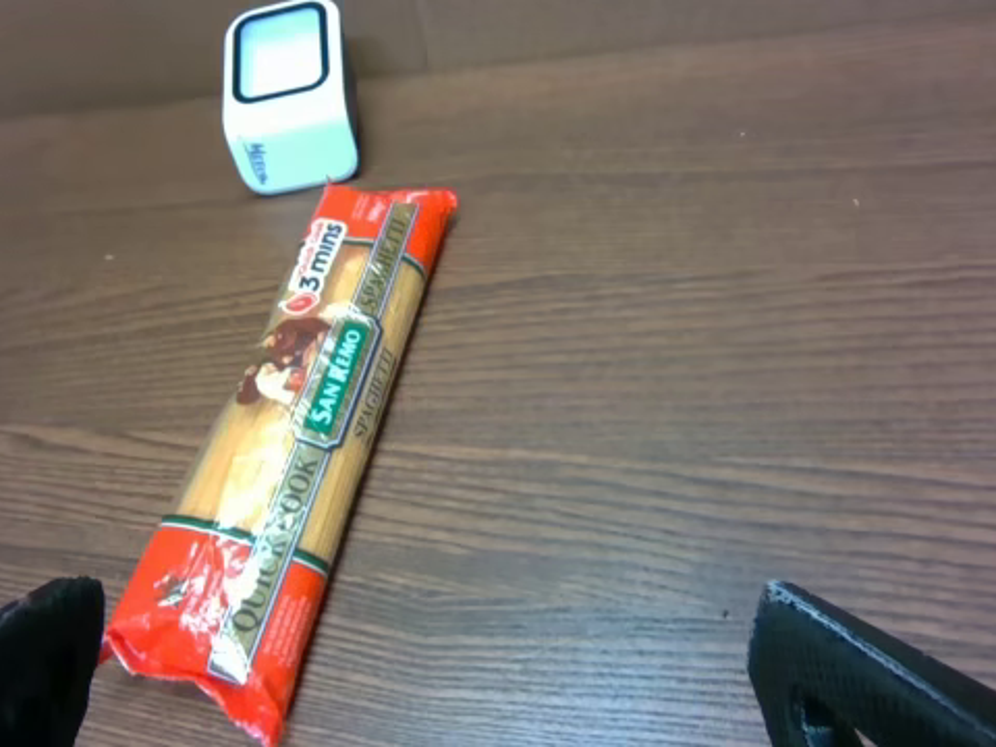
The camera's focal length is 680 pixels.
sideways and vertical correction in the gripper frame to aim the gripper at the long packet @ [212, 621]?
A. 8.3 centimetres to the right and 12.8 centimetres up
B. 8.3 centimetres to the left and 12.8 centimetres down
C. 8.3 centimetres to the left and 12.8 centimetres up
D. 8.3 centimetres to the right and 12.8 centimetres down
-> B.
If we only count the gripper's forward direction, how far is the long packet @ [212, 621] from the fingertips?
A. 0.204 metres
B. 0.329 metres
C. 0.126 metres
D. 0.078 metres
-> C.
